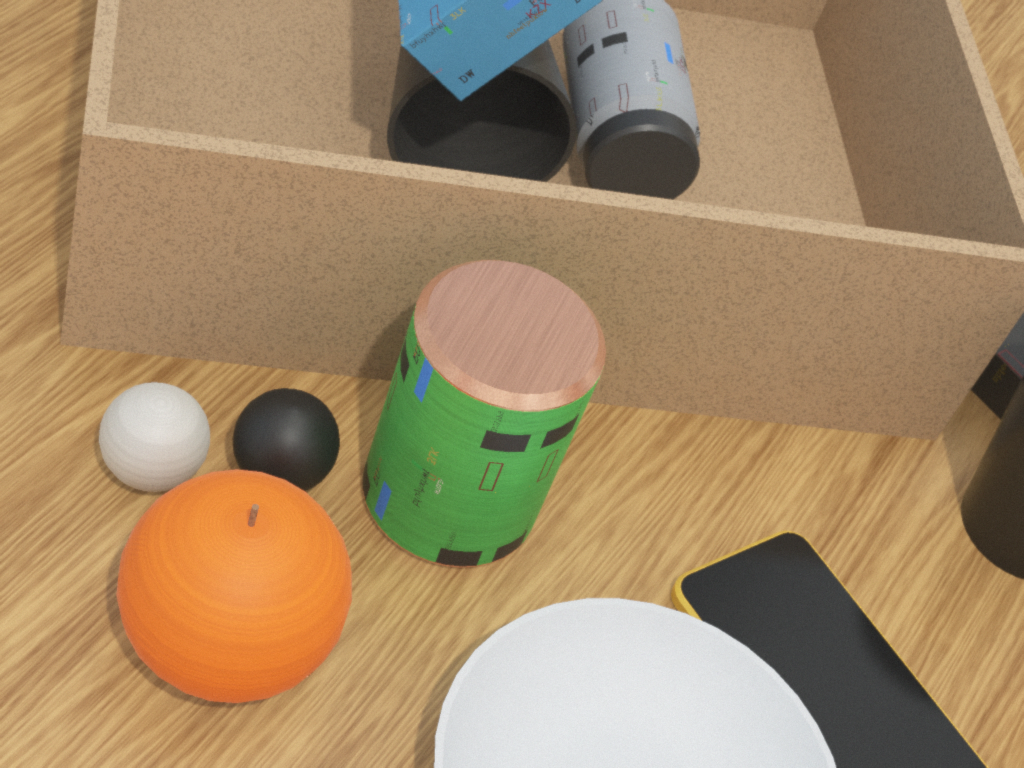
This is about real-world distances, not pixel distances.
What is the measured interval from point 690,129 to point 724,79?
0.418 ft

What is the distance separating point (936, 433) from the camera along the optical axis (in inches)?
33.71

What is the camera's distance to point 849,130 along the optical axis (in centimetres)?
97.7

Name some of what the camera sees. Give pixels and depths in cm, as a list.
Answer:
- jar (632, 99): 87.0 cm
- ball (154, 437): 70.0 cm

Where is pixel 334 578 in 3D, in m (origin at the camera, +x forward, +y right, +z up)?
(0.649, -0.063, -0.069)

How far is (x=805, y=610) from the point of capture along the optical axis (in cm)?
76.5

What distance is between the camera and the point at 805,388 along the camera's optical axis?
82.4cm

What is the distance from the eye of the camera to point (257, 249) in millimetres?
731

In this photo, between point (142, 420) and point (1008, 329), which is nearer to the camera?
point (142, 420)

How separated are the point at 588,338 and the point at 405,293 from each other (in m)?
0.10

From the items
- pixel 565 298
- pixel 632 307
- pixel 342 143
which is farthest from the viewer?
pixel 342 143

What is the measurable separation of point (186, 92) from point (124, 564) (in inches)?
12.13

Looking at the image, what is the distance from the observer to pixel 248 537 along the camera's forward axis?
0.63 meters

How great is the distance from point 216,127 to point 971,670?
423 millimetres

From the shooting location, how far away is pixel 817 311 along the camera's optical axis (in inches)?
30.87

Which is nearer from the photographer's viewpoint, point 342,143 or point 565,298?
point 565,298

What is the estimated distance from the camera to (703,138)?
0.96 meters

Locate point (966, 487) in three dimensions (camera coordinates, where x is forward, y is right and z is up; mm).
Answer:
(846, 209, -48)
